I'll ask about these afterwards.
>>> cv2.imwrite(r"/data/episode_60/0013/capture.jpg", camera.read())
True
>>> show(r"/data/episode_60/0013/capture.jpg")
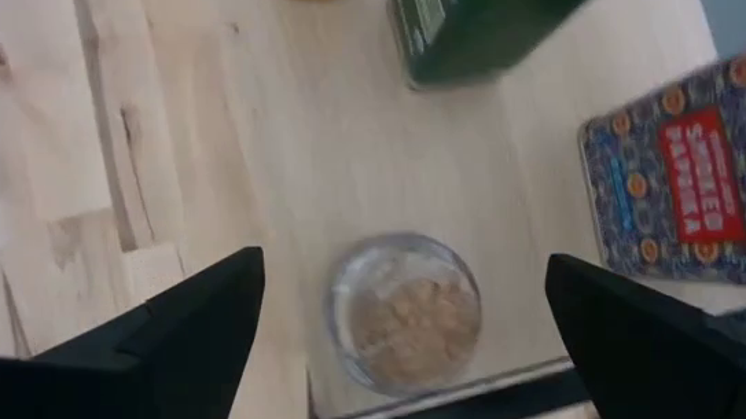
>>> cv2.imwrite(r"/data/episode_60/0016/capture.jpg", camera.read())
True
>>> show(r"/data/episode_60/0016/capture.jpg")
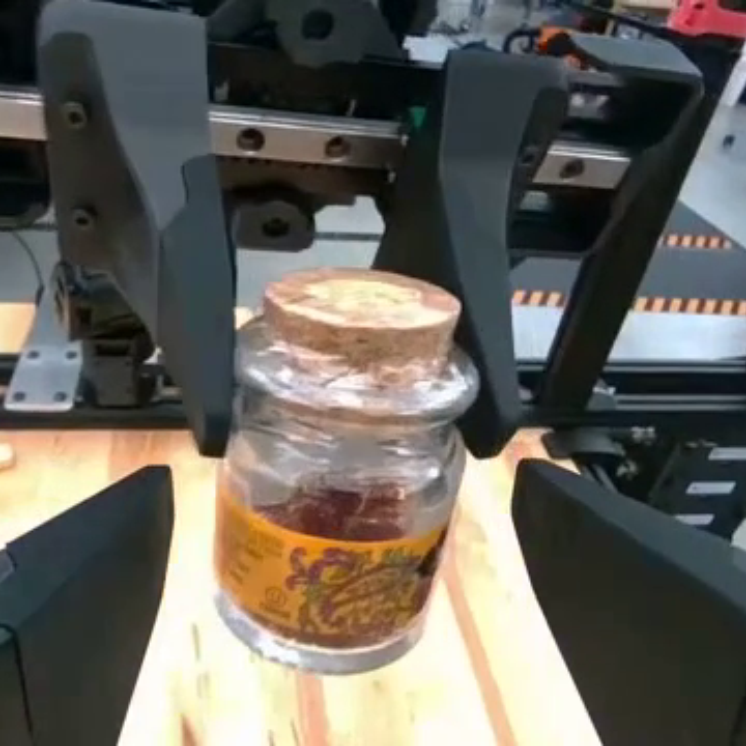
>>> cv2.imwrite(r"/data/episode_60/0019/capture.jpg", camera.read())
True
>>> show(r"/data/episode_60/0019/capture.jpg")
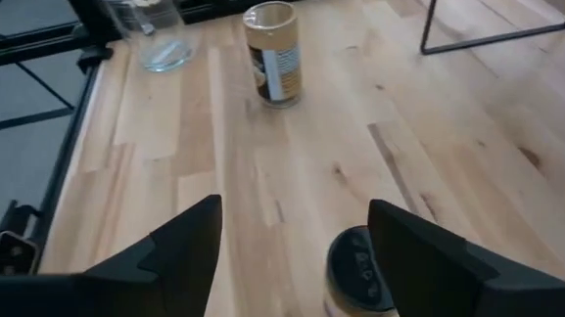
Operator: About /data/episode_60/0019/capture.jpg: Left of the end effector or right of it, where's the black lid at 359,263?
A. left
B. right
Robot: B
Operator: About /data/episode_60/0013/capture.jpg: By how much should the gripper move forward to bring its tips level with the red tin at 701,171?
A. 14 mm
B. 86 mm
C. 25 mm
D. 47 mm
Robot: C
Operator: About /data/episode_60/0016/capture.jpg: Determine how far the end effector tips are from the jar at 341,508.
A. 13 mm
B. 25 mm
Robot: A
